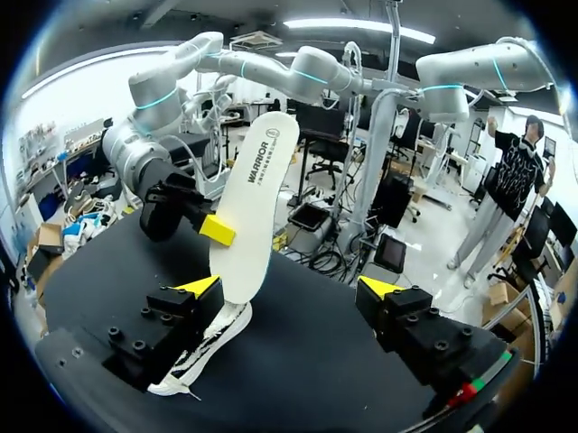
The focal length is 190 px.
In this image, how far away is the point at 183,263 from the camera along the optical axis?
37.2 centimetres

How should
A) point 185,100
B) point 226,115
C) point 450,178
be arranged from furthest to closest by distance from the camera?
point 450,178 → point 226,115 → point 185,100

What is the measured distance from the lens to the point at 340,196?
3.984ft

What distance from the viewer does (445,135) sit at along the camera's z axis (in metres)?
2.390

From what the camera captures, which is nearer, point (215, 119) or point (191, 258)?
point (191, 258)

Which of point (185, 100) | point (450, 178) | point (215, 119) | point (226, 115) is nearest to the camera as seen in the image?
point (185, 100)

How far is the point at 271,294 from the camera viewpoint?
34.2 centimetres

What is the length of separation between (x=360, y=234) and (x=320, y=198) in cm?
41.9

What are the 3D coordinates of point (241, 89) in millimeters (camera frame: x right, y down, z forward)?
(-1553, -3845, 4988)

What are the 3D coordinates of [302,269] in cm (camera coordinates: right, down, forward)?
(2.6, 12.5, 40.0)

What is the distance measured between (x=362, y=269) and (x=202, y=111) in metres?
2.098

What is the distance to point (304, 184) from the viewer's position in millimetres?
2465

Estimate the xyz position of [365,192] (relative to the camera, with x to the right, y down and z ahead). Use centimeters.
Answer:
(40.8, -10.5, 99.2)

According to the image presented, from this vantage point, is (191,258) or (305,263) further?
(305,263)

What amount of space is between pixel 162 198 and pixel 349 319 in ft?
1.187

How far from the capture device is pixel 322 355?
245 mm

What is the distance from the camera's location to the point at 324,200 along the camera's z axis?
1.418 metres

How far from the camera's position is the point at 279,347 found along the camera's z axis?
25.5cm

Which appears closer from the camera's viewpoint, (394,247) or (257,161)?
(257,161)

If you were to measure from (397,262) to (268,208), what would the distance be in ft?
3.359

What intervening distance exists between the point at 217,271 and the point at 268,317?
0.471 ft

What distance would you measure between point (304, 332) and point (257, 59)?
28.65 inches

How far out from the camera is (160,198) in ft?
0.635
